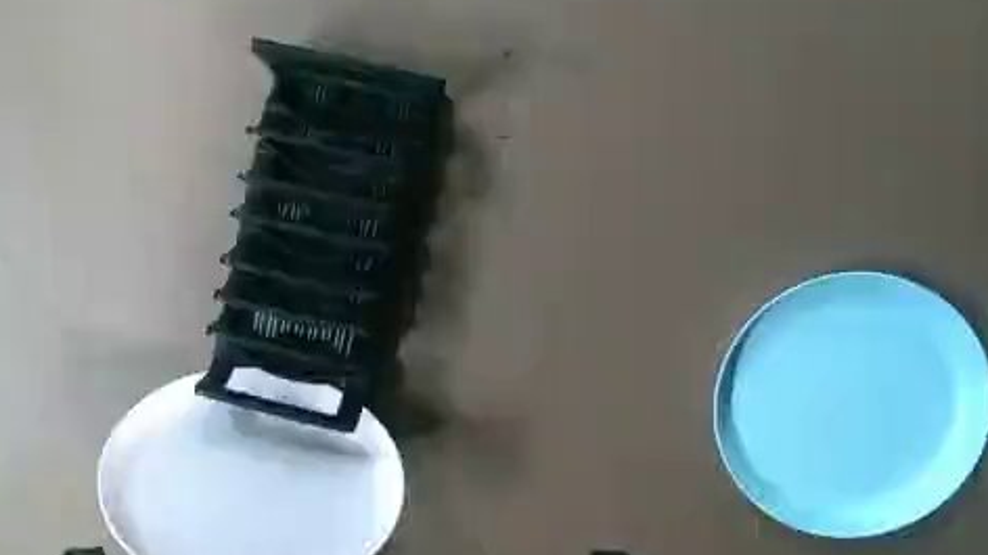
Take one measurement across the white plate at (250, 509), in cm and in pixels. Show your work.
Physical size: about 17.9 cm
Edge pixels: (98, 465), (392, 530)
Size in pixels = sqrt((392 - 98)^2 + (530 - 465)^2) = 301 px
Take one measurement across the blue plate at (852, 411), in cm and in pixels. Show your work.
Physical size: about 18.5 cm
Edge pixels: (854, 273), (854, 537)
Size in pixels = 537 - 273 = 264 px
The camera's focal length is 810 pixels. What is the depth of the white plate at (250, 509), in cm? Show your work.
Depth = focal length * physical size / size in pixels = 810 * 17.9 / 301 = 48.2 cm
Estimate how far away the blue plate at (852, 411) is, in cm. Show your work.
Depth = focal length * physical size / size in pixels = 810 * 18.5 / 264 = 56.8 cm
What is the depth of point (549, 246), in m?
0.564
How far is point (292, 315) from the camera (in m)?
0.537
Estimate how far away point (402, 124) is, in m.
0.534
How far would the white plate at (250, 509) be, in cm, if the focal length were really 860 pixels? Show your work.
Depth = focal length * physical size / size in pixels = 860 * 17.9 / 301 = 51.1 cm
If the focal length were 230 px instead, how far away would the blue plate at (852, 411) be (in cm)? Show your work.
Depth = focal length * physical size / size in pixels = 230 * 18.5 / 264 = 16.1 cm
